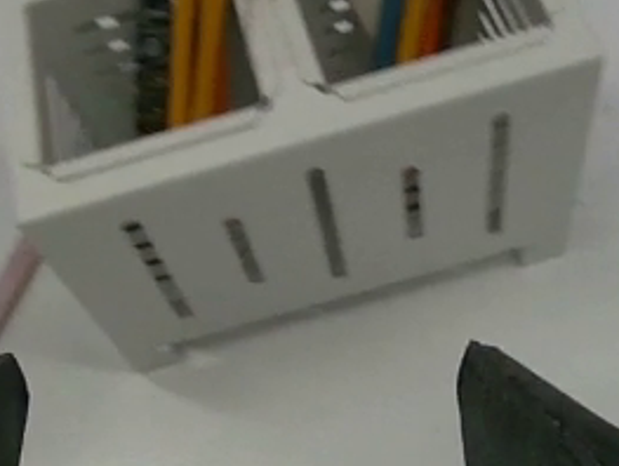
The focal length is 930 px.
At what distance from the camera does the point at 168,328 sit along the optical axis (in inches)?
14.49

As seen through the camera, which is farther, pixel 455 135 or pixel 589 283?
pixel 589 283

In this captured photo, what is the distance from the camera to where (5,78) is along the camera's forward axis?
0.313 m

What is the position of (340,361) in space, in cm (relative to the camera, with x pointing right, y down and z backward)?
(1.2, 5.3, -38.6)

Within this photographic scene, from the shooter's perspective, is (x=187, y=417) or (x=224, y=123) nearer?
(x=224, y=123)

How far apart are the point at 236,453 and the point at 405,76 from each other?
171 millimetres

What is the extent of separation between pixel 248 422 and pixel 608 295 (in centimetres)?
15.6

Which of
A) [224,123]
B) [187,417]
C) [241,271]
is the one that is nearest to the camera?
[224,123]

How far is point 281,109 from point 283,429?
0.145 metres

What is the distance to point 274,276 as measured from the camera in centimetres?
35.2

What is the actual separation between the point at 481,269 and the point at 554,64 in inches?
5.15

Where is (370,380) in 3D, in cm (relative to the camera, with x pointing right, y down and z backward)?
(2.5, 6.0, -38.1)

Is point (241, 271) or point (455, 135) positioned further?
point (241, 271)

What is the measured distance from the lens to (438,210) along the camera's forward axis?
13.40 inches

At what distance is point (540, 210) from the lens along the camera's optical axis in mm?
358

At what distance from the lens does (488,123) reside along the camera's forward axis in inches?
11.84

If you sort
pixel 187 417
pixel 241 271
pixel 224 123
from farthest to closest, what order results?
pixel 187 417
pixel 241 271
pixel 224 123

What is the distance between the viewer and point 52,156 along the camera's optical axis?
0.305 metres

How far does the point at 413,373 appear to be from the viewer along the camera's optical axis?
1.246 ft

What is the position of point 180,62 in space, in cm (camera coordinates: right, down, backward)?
(-4.7, -6.1, -33.6)

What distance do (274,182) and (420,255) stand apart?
0.296ft

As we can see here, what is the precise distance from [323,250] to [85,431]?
0.132 m

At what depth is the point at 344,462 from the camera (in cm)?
36.5
